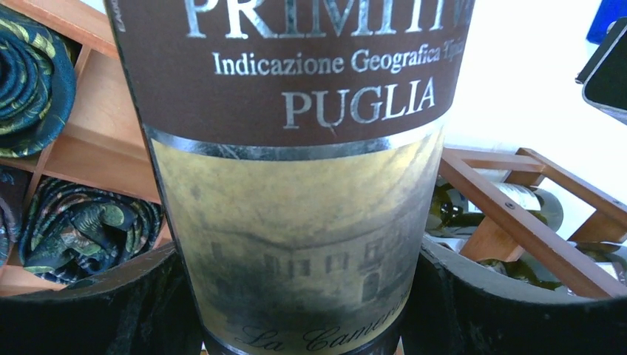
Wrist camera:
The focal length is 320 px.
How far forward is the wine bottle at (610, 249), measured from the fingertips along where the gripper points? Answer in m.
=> Around 0.091 metres to go.
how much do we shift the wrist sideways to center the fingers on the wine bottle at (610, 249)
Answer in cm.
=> 34.3 centimetres right, approximately.
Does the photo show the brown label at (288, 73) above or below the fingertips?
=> The brown label at (288, 73) appears above the fingertips in the photo.
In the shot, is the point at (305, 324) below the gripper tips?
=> Yes.
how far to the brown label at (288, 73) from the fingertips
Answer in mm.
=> roughly 107 millimetres
